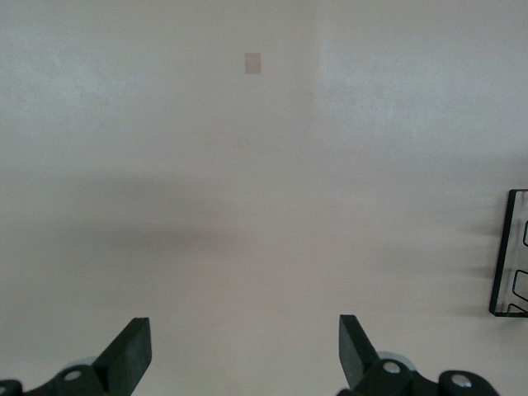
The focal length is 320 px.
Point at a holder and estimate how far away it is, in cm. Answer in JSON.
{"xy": [501, 256], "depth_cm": 54.2}
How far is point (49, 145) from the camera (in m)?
0.500
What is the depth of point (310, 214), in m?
0.527
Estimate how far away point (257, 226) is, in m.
0.530
